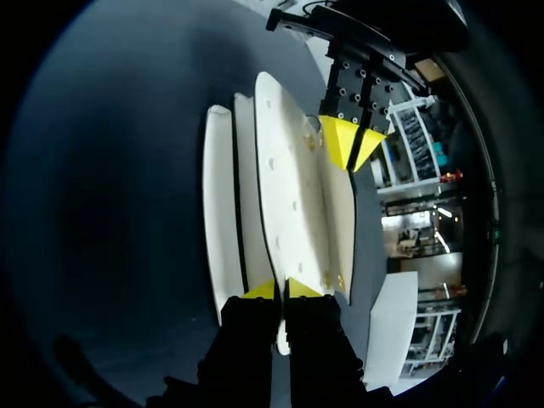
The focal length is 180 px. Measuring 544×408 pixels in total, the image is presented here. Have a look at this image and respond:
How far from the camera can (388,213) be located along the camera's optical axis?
242.5 centimetres

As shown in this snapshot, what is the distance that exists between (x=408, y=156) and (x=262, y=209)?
2.750m

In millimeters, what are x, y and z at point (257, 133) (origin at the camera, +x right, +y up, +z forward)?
(-15, 49, 107)

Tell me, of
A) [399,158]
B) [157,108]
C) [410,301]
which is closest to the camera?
[157,108]

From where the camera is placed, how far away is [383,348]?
380 millimetres

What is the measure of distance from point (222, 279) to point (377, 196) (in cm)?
70.4

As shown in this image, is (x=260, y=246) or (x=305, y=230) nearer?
(x=260, y=246)

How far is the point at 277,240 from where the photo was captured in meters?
0.110

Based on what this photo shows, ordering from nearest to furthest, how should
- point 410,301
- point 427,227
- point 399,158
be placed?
point 410,301, point 399,158, point 427,227

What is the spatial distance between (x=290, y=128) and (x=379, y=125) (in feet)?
0.251

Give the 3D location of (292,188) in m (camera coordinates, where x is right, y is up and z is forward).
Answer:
(0.009, 0.017, 0.135)

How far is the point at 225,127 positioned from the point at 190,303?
5.96 inches

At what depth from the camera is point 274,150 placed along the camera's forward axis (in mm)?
120

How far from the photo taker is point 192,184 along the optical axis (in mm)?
127

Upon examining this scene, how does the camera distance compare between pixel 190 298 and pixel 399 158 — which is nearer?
pixel 190 298

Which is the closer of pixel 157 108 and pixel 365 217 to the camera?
pixel 157 108

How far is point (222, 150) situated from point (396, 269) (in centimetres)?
436.1

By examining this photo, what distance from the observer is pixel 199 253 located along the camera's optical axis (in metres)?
0.123

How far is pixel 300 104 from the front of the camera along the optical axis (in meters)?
0.285

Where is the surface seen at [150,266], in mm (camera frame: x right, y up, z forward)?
(-86, -37, 93)

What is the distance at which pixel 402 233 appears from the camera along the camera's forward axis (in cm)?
314.0

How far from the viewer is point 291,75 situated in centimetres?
28.5

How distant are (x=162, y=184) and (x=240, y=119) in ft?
0.298
